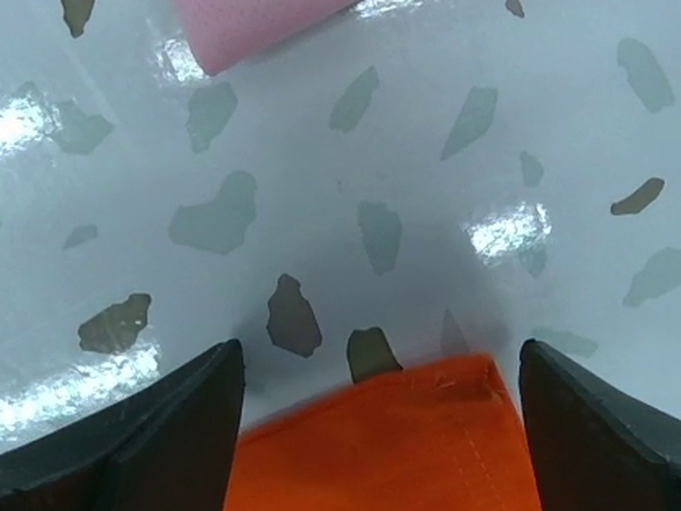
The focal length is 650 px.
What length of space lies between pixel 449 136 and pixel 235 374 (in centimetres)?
7.1

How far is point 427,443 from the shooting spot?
0.16m

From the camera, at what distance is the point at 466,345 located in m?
0.16

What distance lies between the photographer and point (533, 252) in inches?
5.97

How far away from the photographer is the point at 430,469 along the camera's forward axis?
0.17 metres

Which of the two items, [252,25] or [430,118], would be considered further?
[430,118]

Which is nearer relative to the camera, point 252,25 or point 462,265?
point 252,25

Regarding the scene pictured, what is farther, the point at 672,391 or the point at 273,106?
the point at 672,391

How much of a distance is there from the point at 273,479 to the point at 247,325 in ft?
0.14

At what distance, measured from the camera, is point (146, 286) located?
147 mm

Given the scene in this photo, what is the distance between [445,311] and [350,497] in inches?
2.21

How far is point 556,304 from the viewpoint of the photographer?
0.16 metres

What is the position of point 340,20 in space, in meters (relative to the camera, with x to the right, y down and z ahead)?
(0.000, -0.048, 0.134)

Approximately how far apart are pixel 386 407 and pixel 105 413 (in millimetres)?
76

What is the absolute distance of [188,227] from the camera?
14.4 centimetres

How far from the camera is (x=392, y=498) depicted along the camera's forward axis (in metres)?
0.17

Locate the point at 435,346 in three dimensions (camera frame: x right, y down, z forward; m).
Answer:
(0.023, 0.023, 0.156)

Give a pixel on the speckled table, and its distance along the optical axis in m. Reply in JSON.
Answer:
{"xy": [667, 126], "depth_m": 0.145}
